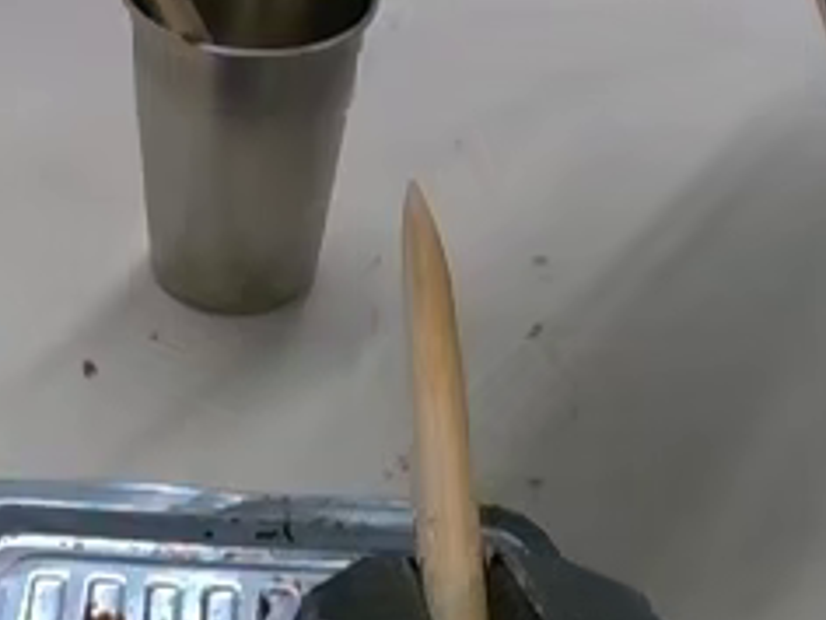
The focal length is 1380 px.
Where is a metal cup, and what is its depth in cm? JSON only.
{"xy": [250, 120], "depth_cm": 32.6}
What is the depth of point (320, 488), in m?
0.333
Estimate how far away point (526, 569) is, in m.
0.087
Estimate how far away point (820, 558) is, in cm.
33.7
